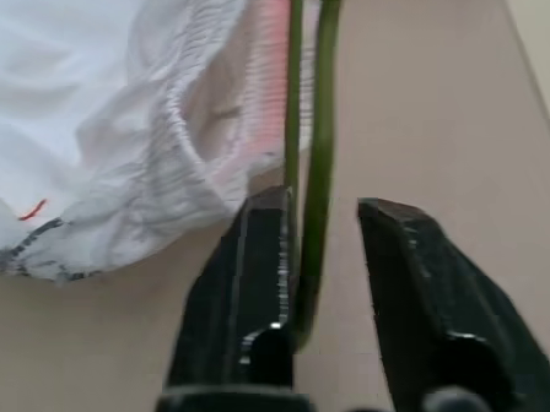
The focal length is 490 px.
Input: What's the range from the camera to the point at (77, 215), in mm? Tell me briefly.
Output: The point at (77, 215) sits 130 millimeters from the camera.
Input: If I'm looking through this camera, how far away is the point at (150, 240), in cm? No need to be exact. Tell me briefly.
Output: Along the camera's viewing axis, the point at (150, 240) is 12 centimeters out.
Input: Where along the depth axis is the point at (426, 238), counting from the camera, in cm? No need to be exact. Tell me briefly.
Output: Along the camera's viewing axis, the point at (426, 238) is 7 centimeters out.
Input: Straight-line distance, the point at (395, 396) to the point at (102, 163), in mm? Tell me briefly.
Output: From the point at (395, 396) to the point at (102, 163) it is 125 millimeters.
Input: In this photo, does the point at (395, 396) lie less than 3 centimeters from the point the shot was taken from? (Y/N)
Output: N
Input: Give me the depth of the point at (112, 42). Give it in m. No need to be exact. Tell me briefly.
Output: The point at (112, 42) is at a depth of 0.18 meters.
